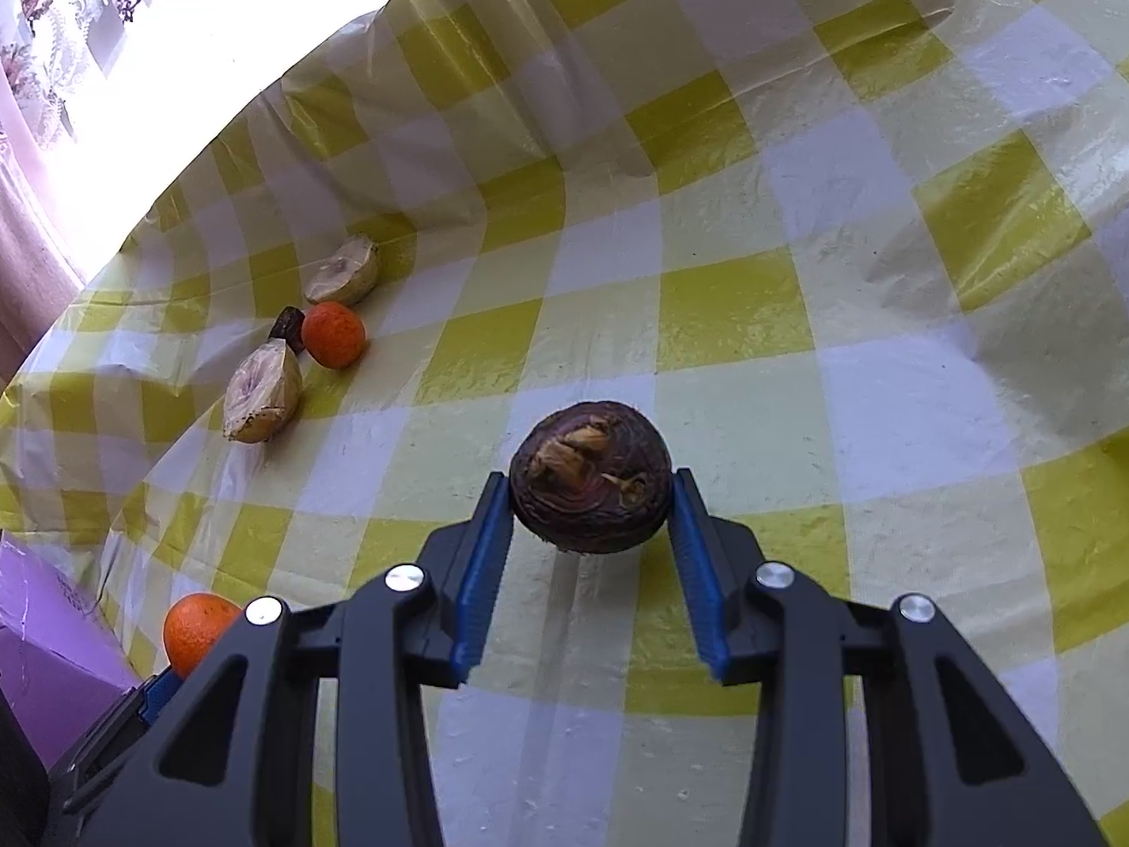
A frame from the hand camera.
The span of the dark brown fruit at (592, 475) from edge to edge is 4 centimeters.
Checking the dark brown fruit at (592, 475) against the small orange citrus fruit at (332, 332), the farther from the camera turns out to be the small orange citrus fruit.
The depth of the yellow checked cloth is 17 centimeters.
